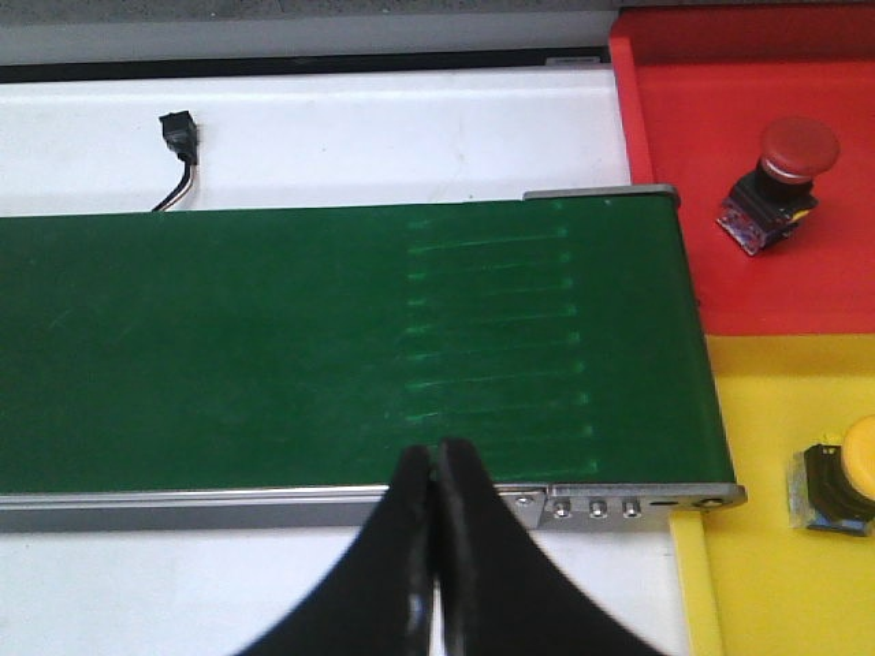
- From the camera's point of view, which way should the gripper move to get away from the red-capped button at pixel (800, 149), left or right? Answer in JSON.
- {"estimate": "left"}
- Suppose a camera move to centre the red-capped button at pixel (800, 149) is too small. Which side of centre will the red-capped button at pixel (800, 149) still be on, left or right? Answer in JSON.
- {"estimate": "right"}
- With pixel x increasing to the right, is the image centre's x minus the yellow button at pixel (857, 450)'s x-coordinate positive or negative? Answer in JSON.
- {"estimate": "negative"}
